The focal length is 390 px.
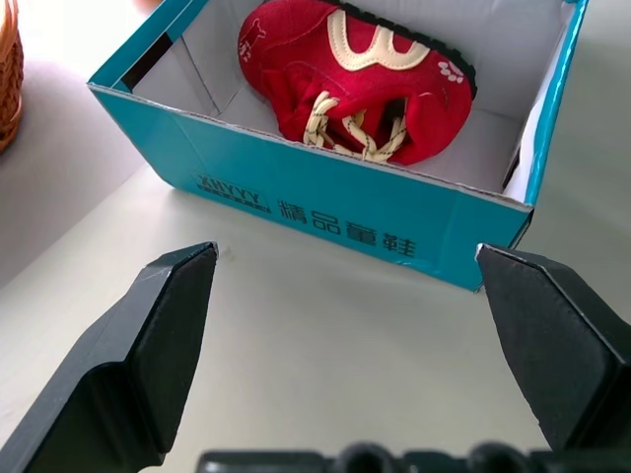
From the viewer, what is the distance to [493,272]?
0.313ft

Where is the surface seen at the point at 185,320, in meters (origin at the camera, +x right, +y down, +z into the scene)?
(-0.026, 0.017, 0.079)

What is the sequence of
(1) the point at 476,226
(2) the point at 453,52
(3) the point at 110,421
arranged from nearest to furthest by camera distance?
(3) the point at 110,421
(1) the point at 476,226
(2) the point at 453,52

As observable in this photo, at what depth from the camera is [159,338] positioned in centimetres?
6.6

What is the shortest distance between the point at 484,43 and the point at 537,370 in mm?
227

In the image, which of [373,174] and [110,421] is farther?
[373,174]

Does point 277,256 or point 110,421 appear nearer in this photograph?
point 110,421

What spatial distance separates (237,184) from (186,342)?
0.15 meters

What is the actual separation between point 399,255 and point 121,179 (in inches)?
7.57

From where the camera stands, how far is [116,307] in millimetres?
68

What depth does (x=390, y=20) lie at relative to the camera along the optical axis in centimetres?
24.4

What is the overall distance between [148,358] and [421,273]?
16.8 cm

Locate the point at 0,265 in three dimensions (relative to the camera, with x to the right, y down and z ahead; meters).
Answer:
(-0.201, 0.018, 0.245)

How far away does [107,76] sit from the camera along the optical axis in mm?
199

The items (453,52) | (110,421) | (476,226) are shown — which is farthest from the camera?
(453,52)

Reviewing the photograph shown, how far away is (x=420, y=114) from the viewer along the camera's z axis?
7.91 inches

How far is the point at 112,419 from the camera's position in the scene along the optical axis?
60 millimetres

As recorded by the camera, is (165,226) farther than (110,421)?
Yes

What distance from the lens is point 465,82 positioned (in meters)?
0.21

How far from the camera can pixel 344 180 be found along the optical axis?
6.72 inches

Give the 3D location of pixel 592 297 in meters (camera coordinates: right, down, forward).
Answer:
(0.050, 0.011, 0.069)

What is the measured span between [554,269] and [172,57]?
23.5 centimetres

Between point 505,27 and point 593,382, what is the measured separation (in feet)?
0.76
